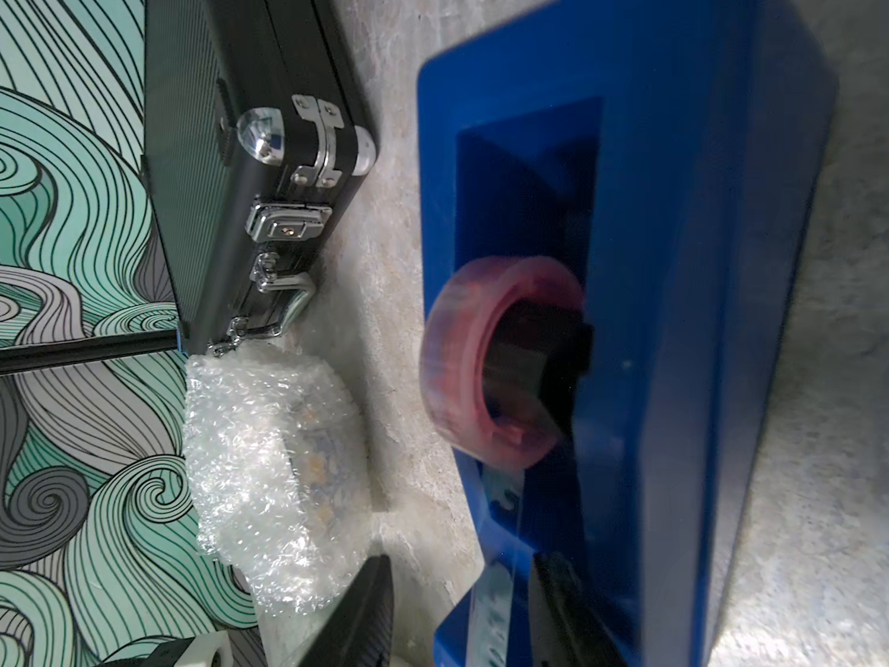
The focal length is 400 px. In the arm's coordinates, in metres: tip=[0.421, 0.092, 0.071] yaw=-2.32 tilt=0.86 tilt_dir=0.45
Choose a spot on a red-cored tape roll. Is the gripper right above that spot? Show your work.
Red-cored tape roll: at (451, 364)
Spot straight below the gripper: (497, 549)
Error right in the picture ≈ 0.010 m, ignoring height (the point only appears left of the landing spot because of the viewpoint)
Error up in the picture ≈ 0.052 m
Picture right, in the arm's axes = (cos(yaw), sin(yaw)) = (cos(-2.32), sin(-2.32)) = (-0.681, -0.732)
Picture up, in the arm's axes = (-sin(yaw), cos(yaw)) = (0.732, -0.681)
Move = error right × picture right + error up × picture up = 0.010 × (-0.681, -0.732) + 0.052 × (0.732, -0.681) = (0.031, -0.043) m
New position = tip + move = (0.421, 0.092) + (0.031, -0.043) = (0.452, 0.049) m
Distance to move = √(0.031² + (-0.043)²) = 0.053 m
Lined up (within 0.02 m)? 0.053 ≥ 0.02, so no
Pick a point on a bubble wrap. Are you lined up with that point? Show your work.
Bubble wrap: at (243, 467)
Spot straight below the gripper: (497, 549)
Error right in the picture ≈ -0.168 m
Error up in the picture ≈ -0.034 m, ignoring height (the point only appears above the landing spot because of the viewpoint)
Picture right, in the arm's axes = (cos(yaw), sin(yaw)) = (cos(-2.32), sin(-2.32)) = (-0.681, -0.732)
Picture up, in the arm's axes = (-sin(yaw), cos(yaw)) = (0.732, -0.681)
Move = error right × picture right + error up × picture up = -0.168 × (-0.681, -0.732) + (-0.034) × (0.732, -0.681) = (0.090, 0.146) m
New position = tip + move = (0.421, 0.092) + (0.090, 0.146) = (0.511, 0.238) m
Distance to move = √(0.090² + 0.146²) = 0.172 m
Lined up (within 0.02 m)? 0.172 ≥ 0.02, so no
